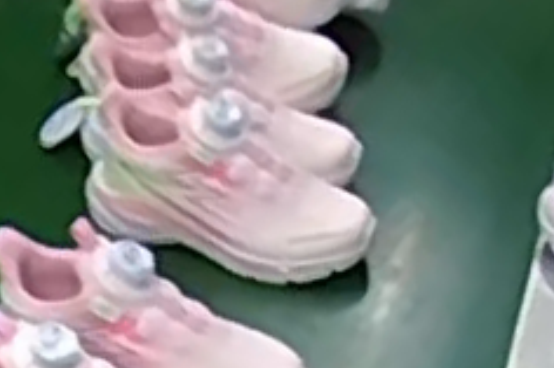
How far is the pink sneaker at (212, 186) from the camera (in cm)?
103.2
